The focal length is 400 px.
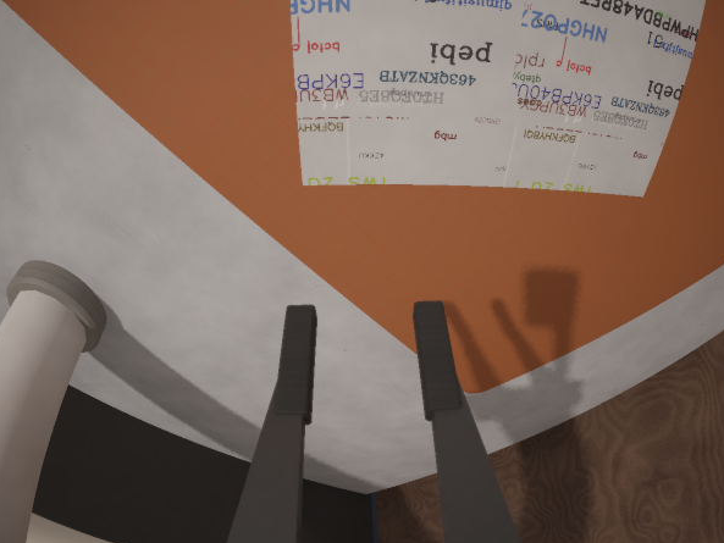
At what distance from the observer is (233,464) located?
46.4cm

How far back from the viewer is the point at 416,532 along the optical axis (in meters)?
0.536

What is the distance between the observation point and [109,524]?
11.91 inches

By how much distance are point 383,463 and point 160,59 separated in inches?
19.69

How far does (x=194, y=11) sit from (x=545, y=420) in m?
0.504

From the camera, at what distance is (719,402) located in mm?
325

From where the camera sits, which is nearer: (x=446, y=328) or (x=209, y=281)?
(x=446, y=328)

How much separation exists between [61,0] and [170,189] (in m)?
0.122

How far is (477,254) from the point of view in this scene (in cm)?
24.2

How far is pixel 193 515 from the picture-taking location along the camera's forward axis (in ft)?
1.249

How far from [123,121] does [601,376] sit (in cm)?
46.2

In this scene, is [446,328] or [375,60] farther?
[375,60]

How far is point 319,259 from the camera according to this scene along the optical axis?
0.791ft

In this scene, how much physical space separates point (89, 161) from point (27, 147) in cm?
4.8

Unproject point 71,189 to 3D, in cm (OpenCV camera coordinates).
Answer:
(-17.6, -5.0, 19.7)

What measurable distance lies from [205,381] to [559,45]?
36.3 centimetres

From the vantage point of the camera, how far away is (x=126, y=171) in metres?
0.193

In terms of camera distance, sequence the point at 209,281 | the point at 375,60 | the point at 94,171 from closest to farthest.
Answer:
the point at 375,60 < the point at 94,171 < the point at 209,281

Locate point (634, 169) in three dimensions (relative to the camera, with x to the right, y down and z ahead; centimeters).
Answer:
(16.2, -6.2, 19.7)

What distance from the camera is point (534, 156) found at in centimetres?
19.5

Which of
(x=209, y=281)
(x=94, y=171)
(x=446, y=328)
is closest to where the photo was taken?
(x=446, y=328)

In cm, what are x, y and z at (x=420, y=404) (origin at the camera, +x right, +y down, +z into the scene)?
(5.7, 12.9, 37.4)
